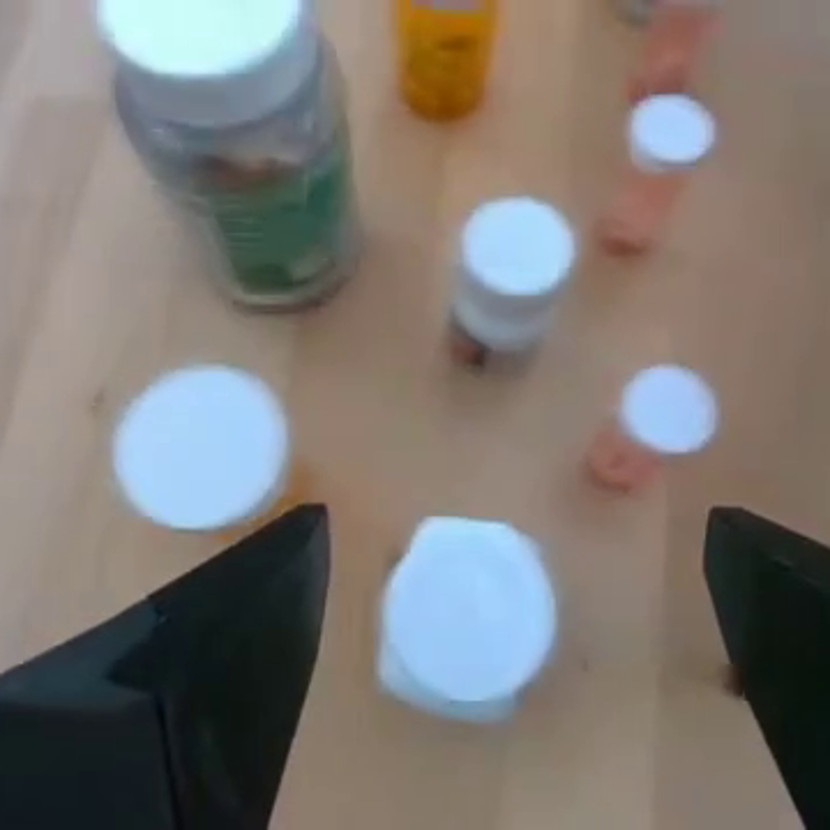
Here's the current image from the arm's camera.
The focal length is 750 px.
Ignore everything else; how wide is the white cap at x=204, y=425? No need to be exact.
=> 43 millimeters
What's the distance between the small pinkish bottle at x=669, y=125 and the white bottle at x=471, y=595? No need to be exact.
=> 161 millimeters
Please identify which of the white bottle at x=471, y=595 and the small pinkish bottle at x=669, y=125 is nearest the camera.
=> The white bottle
